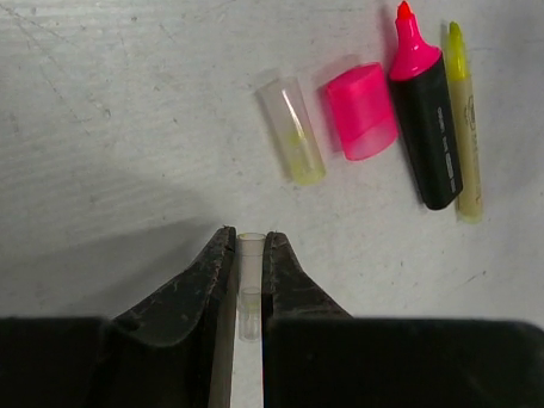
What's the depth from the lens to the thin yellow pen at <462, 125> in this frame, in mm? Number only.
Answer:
224
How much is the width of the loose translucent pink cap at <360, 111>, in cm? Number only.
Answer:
2.4
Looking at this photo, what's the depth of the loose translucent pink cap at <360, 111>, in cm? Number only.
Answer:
17.6
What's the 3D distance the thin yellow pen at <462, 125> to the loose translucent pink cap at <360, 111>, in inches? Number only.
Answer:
2.9
